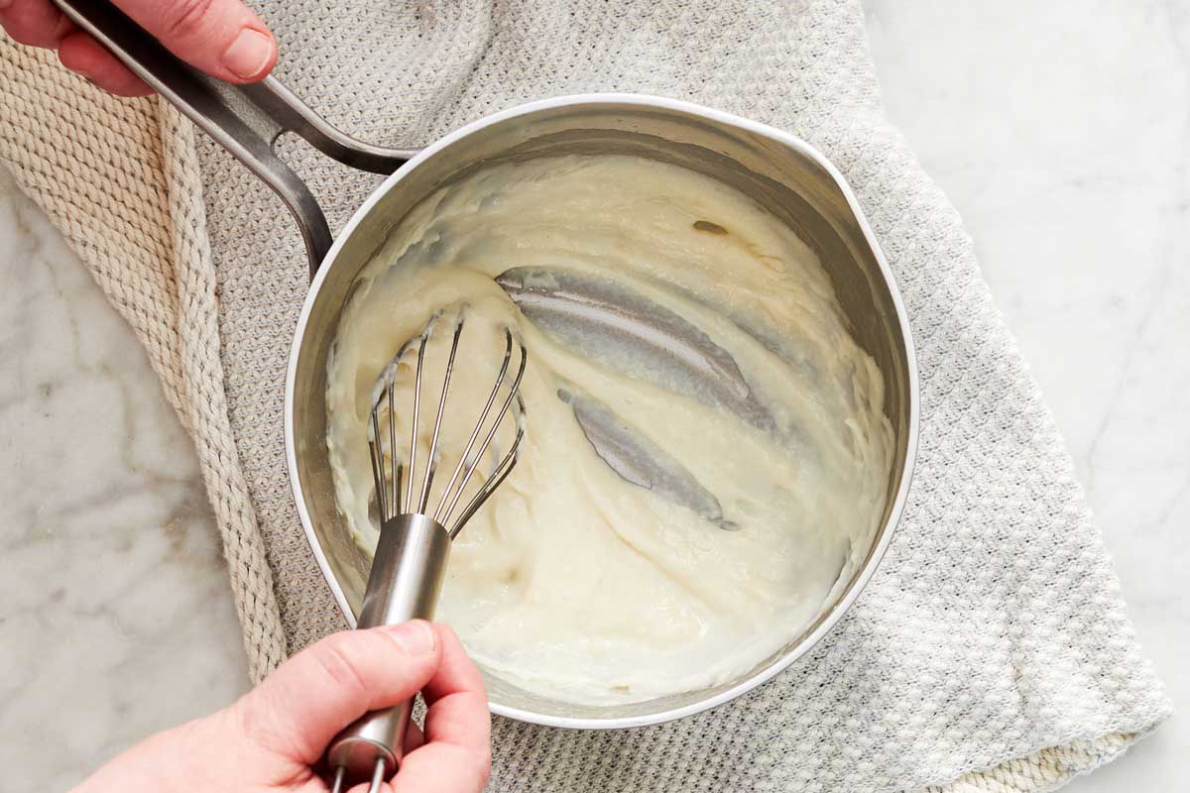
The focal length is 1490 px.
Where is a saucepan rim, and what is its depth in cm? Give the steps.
Position in the image: (708, 117)
Edges: (389, 178), (856, 597)
Size in pixels = sqrt((856 - 389)^2 + (597 - 178)^2) = 627 px
Real size: about 17.0 cm
Distance from the camera = focal length * real size / size in pixels = 1490 * 17.0 / 627 = 40.4 cm
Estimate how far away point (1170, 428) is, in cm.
51.1
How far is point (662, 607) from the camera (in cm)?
47.1
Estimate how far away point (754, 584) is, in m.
0.469
